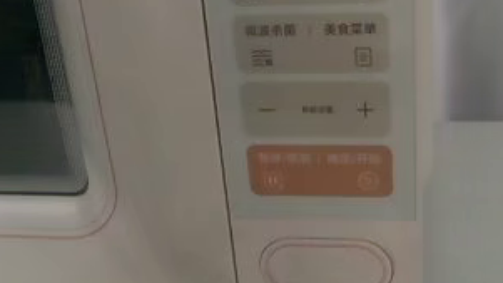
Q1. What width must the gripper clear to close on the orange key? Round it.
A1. 0.02 m

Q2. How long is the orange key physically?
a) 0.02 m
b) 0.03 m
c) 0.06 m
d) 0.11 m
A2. c

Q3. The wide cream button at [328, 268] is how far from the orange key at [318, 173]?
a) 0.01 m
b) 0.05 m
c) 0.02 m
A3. b

